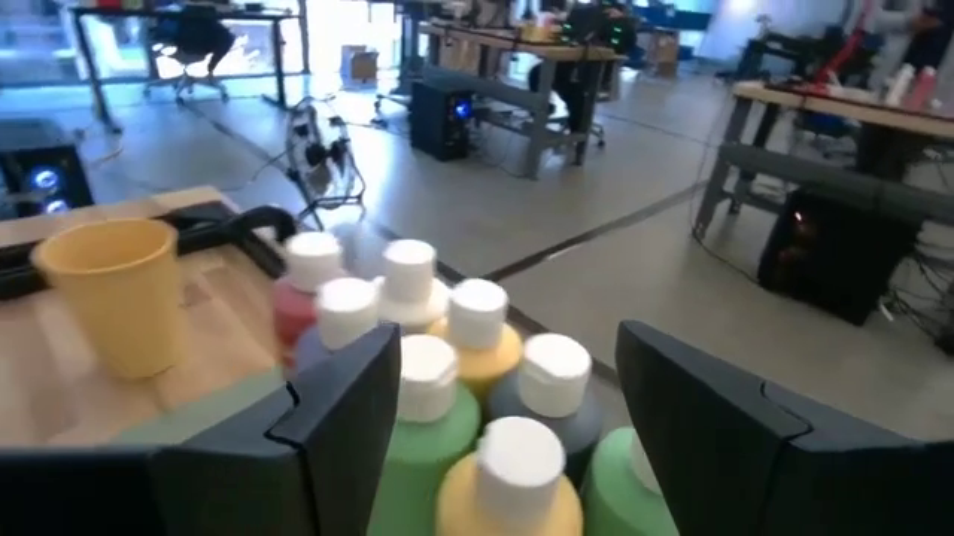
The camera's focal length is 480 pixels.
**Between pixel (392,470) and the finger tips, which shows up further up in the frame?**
the finger tips

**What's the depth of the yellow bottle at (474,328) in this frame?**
0.212 meters

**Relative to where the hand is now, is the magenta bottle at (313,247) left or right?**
left

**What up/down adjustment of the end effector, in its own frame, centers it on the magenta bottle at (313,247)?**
0.023 meters down

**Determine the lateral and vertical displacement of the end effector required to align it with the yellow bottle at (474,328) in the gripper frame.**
0.010 meters to the left and 0.045 meters down

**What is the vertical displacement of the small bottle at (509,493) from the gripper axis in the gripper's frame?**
0.060 meters down

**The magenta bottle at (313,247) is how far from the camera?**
0.244 meters

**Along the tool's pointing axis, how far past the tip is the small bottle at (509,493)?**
0.015 meters

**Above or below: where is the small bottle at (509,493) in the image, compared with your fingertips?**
below

